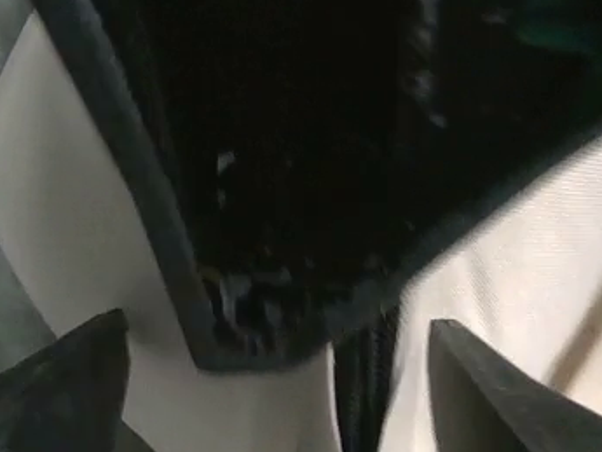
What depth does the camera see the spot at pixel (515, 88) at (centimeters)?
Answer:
That's 5.8 centimeters.
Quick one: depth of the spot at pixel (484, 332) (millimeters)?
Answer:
It's about 190 millimeters away.
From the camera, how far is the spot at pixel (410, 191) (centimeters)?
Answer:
6.5 centimeters.
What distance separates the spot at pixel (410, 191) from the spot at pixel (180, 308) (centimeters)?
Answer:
Close to 2.7 centimeters.
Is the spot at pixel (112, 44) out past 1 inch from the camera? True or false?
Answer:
True.
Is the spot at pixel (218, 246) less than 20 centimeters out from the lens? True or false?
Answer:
True.
